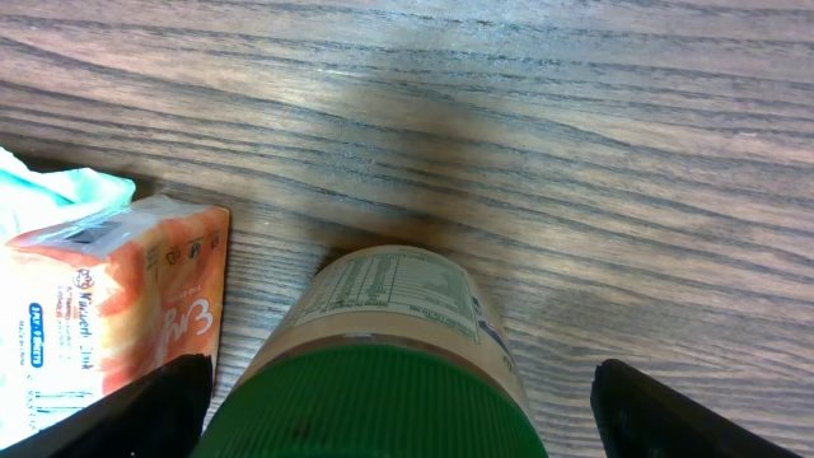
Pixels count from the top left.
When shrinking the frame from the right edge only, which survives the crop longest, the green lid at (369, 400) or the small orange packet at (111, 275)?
the small orange packet

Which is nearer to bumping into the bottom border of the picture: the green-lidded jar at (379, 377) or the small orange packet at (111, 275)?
the green-lidded jar

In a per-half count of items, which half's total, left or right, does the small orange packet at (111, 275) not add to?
right

